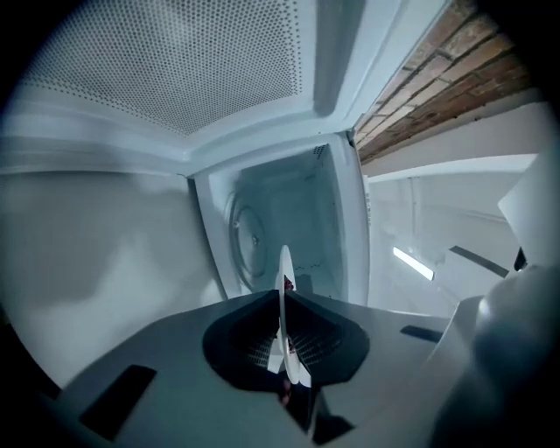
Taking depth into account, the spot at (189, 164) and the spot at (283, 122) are 12.2 centimeters apart.
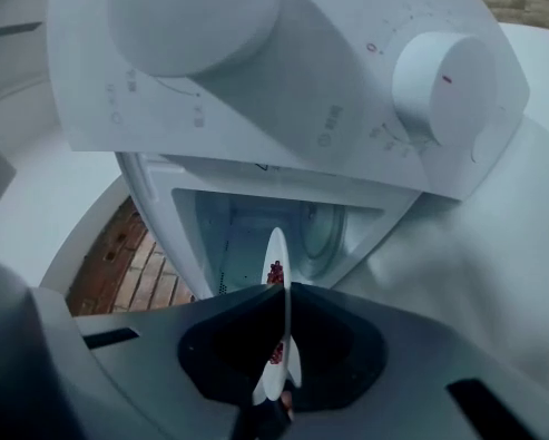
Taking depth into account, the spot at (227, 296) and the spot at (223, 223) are 34.1 centimeters apart.
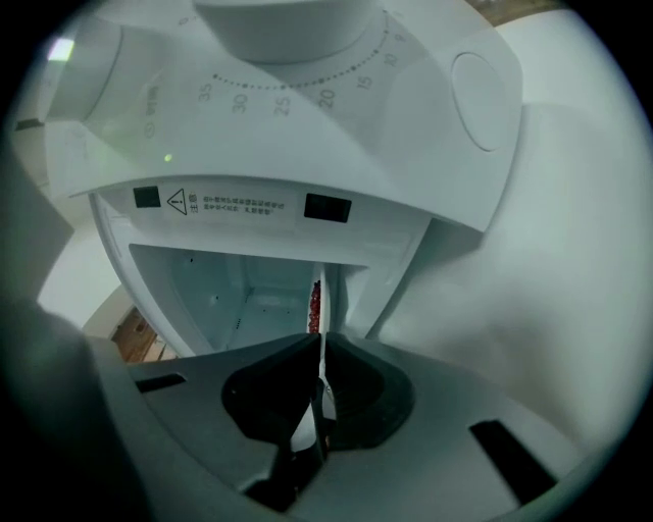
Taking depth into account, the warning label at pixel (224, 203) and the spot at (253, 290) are 40.0 centimeters apart.
